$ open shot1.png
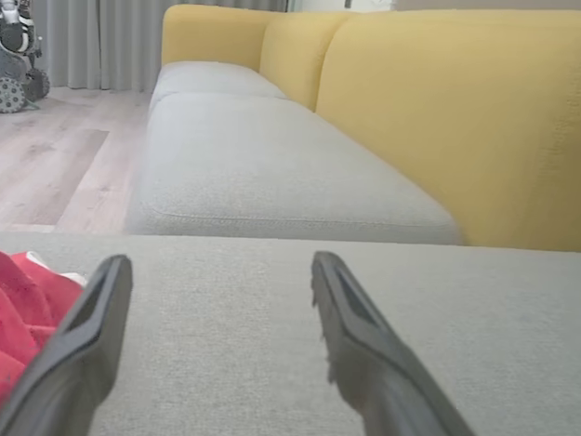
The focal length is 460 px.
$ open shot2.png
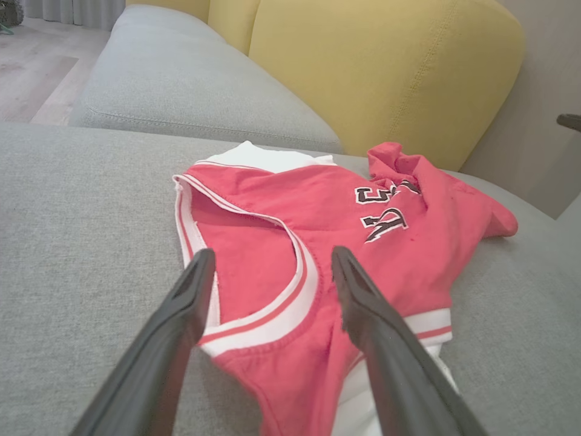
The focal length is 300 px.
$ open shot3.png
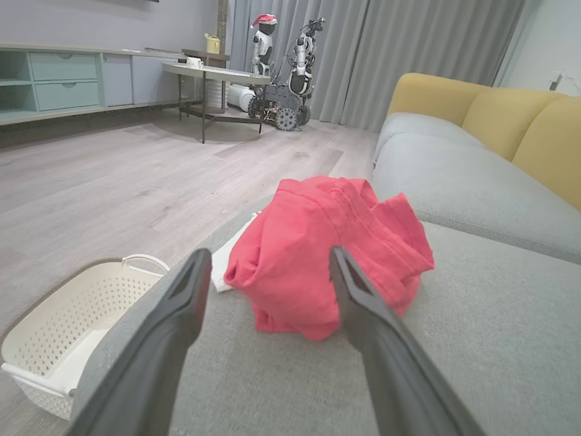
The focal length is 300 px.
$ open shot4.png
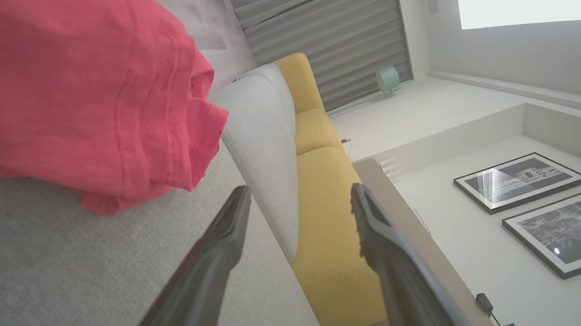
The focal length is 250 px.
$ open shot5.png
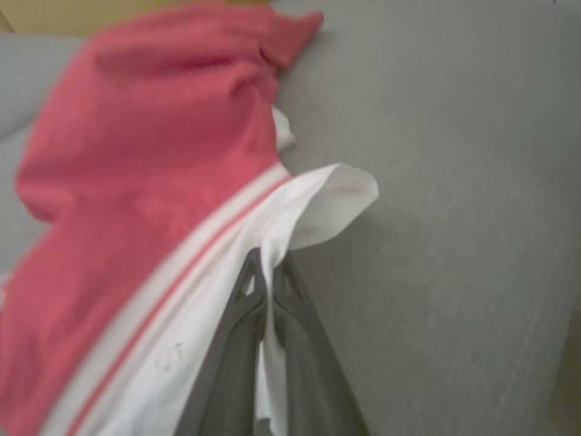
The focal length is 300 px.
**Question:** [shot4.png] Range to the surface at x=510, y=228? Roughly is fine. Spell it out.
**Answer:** one thousand three hundred twenty millimetres

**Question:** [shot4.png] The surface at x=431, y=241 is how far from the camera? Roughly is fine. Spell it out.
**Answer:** one thousand one hundred fifty-six millimetres

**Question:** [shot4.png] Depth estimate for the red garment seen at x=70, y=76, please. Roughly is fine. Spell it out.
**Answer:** one hundred sixteen millimetres

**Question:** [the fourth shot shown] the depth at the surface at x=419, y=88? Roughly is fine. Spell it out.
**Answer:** three thousand two hundred three millimetres

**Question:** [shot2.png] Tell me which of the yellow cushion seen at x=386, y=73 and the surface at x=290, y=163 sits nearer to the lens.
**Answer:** the surface at x=290, y=163

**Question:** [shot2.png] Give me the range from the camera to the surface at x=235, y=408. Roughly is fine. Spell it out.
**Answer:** one hundred thirty-nine millimetres

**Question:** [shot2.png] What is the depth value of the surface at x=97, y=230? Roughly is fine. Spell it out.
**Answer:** one hundred ninety-seven millimetres

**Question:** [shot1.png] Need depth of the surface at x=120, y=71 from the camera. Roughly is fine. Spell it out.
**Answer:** three thousand four hundred eighty-five millimetres

